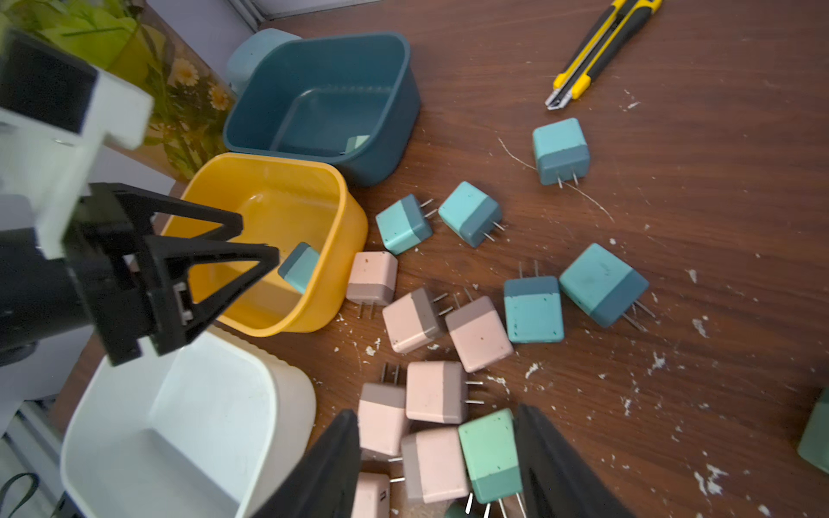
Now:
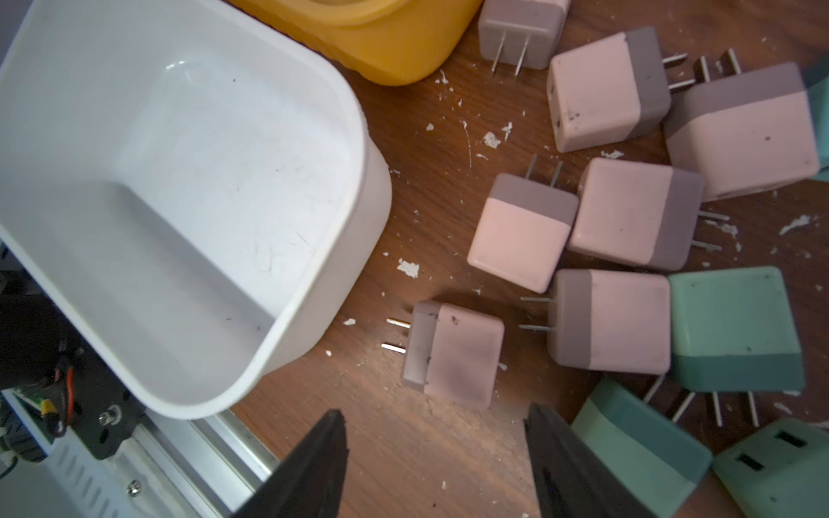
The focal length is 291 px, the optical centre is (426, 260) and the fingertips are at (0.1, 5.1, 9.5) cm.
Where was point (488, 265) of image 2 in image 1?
[367, 445]
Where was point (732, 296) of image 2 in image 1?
[486, 435]
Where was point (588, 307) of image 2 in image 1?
[417, 461]
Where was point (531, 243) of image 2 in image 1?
[385, 425]
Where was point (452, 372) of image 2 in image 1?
out of view
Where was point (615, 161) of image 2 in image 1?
[419, 363]
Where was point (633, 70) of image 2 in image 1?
[417, 313]
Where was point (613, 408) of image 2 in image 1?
out of view
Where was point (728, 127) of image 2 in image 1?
[464, 334]
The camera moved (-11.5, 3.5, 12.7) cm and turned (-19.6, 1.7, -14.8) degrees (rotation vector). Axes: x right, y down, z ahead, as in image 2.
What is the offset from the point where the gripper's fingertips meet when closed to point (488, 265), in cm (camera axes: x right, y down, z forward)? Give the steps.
In image 1: (367, 445)
Lens distortion: small
With the camera's turn undone = (367, 445) rotated by (19.6, -1.7, 14.8) degrees = (338, 309)
Parallax in x = 338 - 488 = -150 px
Pixels from centre = 338 - 426 = -88 px
Depth = (focal length · move right - pixels from centre · move ahead) / parallax = (291 · (-11.5) - (-88) · 12.7) / (-150) = (-3346.5 - (-1117.6)) / (-150) = -2228.9 / (-150) = 14.9 cm
Right of the camera = (x - centre x) · depth / focal length = (488 - 426) · 14.9 / 291 = 3.2 cm
Down from the camera = (y - centre y) · depth / focal length = (265 - 260) · 14.9 / 291 = 0.3 cm
Offset = (right, down, depth) - fingertips = (3.2, 0.3, 14.9) - (0.1, 5.1, 9.5) = (3.1, -4.8, 5.4) cm
Between the fingers? no
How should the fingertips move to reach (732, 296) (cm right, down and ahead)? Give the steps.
In image 1: (486, 435)
Lens distortion: small
With the camera's turn undone = (486, 435) rotated by (19.6, -1.7, 14.8) degrees = (441, 326)
Parallax in x = 441 - 732 = -291 px
Pixels from centre = 441 - 426 = 15 px
Depth = (focal length · move right - pixels from centre · move ahead) / parallax = (291 · (-11.5) - 15 · 12.7) / (-291) = (-3346.5 - 190.5) / (-291) = -3537 / (-291) = 12.2 cm
Right of the camera = (x - centre x) · depth / focal length = (732 - 426) · 12.2 / 291 = 12.8 cm
Down from the camera = (y - centre y) · depth / focal length = (296 - 260) · 12.2 / 291 = 1.5 cm
Offset = (right, down, depth) - fingertips = (12.8, 1.5, 12.2) - (0.1, 5.1, 9.5) = (12.7, -3.6, 2.7) cm
Between the fingers? no
